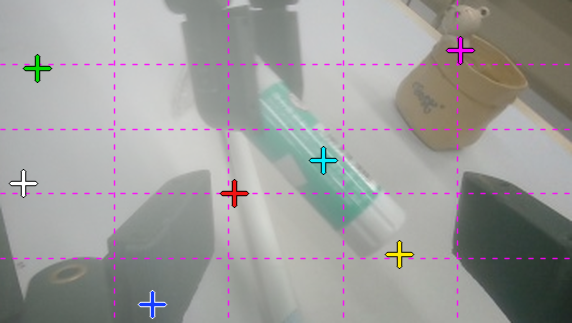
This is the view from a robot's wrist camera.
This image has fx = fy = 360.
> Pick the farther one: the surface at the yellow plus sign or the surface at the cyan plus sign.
the surface at the yellow plus sign
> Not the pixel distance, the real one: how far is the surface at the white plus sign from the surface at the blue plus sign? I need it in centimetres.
15.6 centimeters
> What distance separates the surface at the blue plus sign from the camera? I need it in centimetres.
6.4 centimeters
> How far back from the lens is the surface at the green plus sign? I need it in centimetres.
23.0 centimeters
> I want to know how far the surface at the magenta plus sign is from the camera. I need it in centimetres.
28.1 centimeters
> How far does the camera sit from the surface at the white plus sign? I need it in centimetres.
17.9 centimeters
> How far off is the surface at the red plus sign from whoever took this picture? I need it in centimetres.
21.5 centimeters
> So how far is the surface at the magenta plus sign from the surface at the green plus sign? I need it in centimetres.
30.1 centimeters
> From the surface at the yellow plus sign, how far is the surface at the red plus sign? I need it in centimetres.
11.0 centimeters
